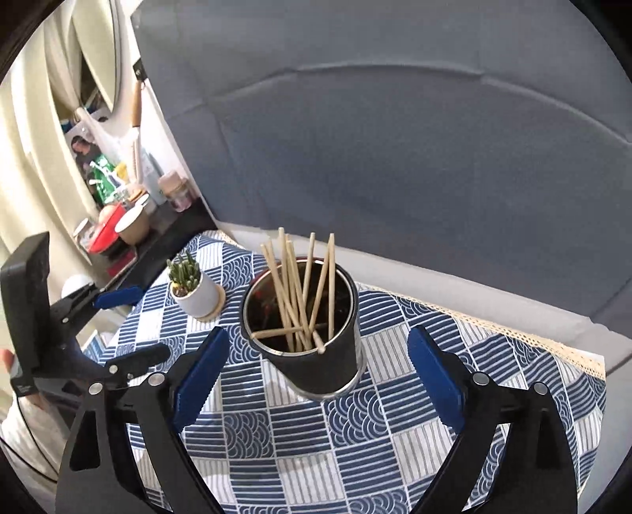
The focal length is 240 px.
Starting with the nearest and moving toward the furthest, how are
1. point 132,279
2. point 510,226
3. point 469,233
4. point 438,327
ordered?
point 510,226 → point 469,233 → point 438,327 → point 132,279

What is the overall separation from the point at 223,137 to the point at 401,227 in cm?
33.8

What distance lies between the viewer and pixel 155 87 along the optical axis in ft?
1.087

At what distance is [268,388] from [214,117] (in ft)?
1.458

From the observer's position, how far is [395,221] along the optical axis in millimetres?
337

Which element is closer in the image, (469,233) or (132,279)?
(469,233)

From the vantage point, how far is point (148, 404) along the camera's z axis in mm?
55

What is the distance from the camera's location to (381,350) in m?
0.315

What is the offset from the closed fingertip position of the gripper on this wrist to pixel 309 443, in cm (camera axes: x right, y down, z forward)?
(-0.8, 19.2, 11.7)

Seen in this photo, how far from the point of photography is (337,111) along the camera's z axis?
24.9 centimetres

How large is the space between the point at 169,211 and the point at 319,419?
2.021 ft

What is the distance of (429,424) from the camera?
9.12 inches

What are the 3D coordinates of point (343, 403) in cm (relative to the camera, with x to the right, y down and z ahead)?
(3.8, 18.2, 27.7)

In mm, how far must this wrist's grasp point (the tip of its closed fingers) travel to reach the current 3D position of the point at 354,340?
97

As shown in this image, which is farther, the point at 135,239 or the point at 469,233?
the point at 135,239

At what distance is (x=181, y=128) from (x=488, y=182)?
21.67 inches

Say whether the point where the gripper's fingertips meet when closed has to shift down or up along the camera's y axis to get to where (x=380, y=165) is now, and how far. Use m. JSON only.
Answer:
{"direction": "up", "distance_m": 0.160}

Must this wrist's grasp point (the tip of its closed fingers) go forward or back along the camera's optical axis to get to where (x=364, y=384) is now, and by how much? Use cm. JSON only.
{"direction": "forward", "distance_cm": 16.0}

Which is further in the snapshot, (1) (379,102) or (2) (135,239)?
(2) (135,239)

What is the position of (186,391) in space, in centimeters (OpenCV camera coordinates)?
(-4.6, 4.6, 6.9)

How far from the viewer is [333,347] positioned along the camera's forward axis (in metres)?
0.183

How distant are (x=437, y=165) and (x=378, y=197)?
100 millimetres

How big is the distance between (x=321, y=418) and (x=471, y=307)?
0.291 metres

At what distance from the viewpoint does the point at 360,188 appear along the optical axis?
1.068 feet

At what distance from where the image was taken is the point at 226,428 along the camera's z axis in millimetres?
270

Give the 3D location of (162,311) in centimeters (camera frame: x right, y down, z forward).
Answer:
(-32.3, 10.1, 43.4)

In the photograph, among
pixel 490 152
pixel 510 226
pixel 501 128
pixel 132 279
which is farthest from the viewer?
pixel 132 279
